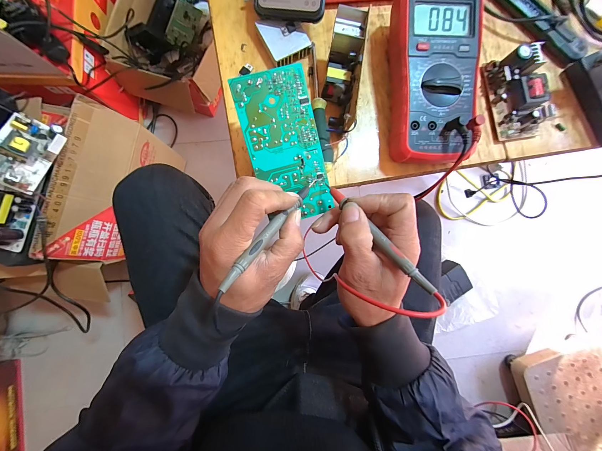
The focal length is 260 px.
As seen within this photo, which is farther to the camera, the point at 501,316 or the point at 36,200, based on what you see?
the point at 501,316

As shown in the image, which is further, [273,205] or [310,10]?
[310,10]

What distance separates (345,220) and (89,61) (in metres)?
0.784

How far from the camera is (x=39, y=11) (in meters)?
0.552

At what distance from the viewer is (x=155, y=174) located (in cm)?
35.4

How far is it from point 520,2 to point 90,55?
0.853m

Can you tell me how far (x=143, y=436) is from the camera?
221mm

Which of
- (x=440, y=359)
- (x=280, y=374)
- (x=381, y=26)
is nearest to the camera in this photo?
(x=440, y=359)

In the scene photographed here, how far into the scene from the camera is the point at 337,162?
308mm

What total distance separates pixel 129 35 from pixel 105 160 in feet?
1.445

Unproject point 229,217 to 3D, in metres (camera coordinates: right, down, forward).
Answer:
(-0.056, -0.006, 0.202)

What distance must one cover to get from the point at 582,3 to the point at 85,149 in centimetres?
78.4

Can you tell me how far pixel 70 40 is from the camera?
0.571 meters

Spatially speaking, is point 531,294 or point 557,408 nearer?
point 557,408

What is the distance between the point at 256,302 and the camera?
0.228m

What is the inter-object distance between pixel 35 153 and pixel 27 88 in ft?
1.022

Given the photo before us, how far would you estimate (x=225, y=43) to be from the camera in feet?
1.014

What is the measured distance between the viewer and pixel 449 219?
2.859 ft

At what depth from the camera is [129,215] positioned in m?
0.349

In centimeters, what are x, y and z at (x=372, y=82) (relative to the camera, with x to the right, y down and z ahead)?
(8.7, -17.6, 31.5)

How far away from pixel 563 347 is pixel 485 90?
95.1 cm

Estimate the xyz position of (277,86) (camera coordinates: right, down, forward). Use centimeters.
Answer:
(-2.3, -13.3, 24.6)

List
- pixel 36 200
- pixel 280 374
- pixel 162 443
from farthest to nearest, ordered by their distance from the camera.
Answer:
pixel 36 200 > pixel 280 374 > pixel 162 443
